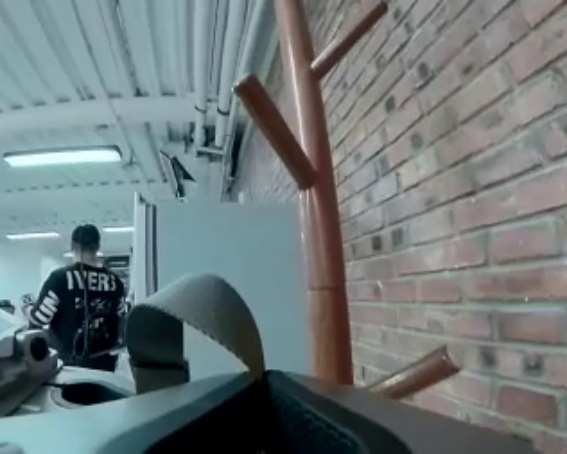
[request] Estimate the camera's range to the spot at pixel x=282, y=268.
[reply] Approximately 78.8 centimeters.
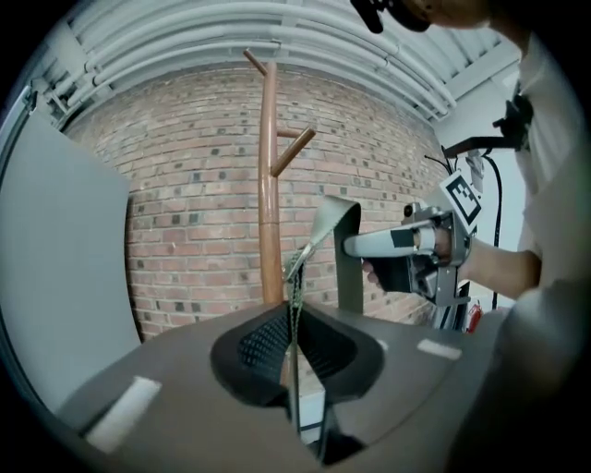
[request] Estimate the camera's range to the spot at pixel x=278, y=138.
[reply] Approximately 56.0 centimeters.
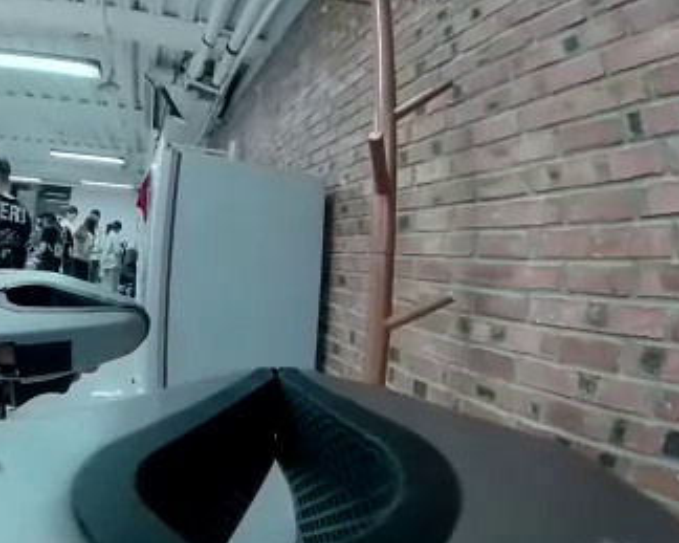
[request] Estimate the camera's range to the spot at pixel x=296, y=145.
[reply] Approximately 134.2 centimeters.
